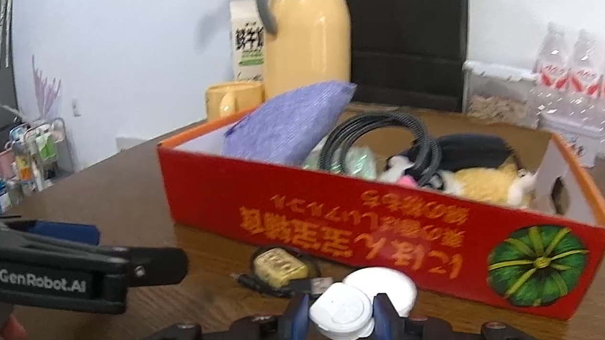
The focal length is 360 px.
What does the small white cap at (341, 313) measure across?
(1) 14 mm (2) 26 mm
(2) 26 mm

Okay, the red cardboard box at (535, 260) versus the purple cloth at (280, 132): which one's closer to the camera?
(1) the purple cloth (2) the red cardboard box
(2) the red cardboard box

